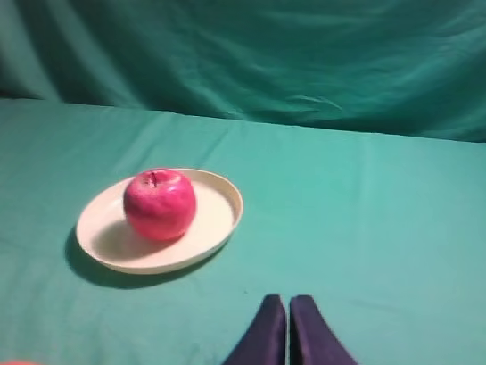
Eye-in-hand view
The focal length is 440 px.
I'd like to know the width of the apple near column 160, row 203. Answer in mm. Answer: 77 millimeters
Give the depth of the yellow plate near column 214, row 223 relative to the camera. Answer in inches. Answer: 20.6 inches
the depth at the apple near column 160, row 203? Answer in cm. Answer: 45.8 centimeters
